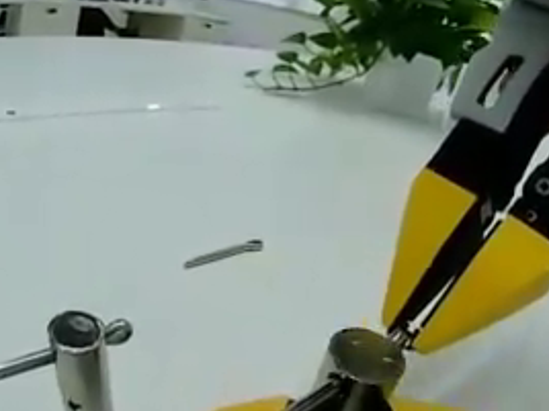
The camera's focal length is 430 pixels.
Depth-wise, of pixel (312, 225) and pixel (117, 401), the nearer is pixel (117, 401).
Depth-wise, of pixel (93, 123) and pixel (74, 174), the nearer is pixel (74, 174).
Depth-wise, of pixel (246, 299) and pixel (166, 215), the nearer is pixel (246, 299).
Looking through the camera, pixel (343, 256) is about 269 millimeters away.
distance from pixel (312, 225) to pixel (166, 215) is roughly 100 millimeters
